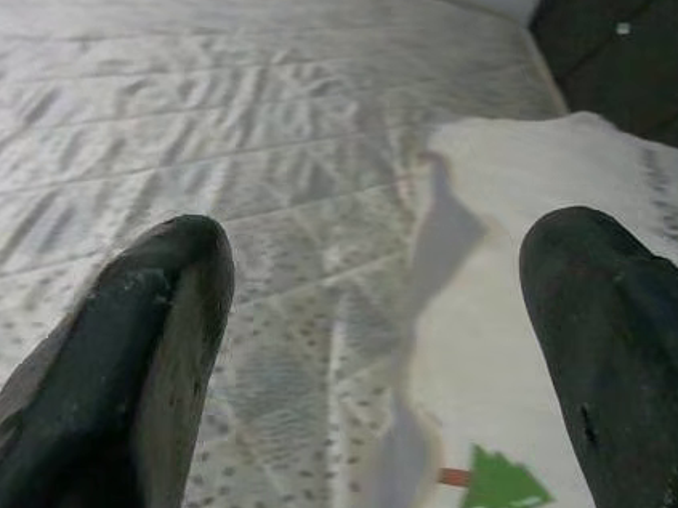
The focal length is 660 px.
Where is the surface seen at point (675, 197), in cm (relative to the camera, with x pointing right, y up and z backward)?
(28.7, 4.8, -55.5)

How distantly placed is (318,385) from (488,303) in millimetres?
158

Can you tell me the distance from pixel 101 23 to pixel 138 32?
1.97 inches

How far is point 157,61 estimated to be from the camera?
32.78 inches

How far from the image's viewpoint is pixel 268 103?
83.1 centimetres

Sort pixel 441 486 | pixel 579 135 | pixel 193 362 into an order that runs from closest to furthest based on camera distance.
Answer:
pixel 193 362 < pixel 441 486 < pixel 579 135

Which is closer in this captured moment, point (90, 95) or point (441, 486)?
point (441, 486)

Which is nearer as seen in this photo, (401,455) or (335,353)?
(401,455)

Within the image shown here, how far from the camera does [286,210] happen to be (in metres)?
0.681

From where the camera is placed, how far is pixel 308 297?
60.0cm

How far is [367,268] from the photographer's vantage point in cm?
65.5

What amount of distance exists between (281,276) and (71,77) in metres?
0.371

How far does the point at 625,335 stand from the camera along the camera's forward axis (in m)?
0.073

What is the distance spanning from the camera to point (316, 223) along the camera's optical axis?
681 millimetres

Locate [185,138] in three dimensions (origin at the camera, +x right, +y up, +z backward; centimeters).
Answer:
(-17.1, 12.9, -72.1)

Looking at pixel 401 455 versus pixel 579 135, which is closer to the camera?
pixel 401 455

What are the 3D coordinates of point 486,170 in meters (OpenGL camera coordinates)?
(0.136, 0.077, -0.601)

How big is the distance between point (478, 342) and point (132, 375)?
0.390 meters

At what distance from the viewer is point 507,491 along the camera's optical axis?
359 mm

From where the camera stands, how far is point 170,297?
7.2 cm

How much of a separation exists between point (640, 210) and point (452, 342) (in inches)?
8.08

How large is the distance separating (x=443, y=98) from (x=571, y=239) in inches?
36.73

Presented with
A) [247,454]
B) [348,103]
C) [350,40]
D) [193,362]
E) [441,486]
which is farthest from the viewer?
[350,40]
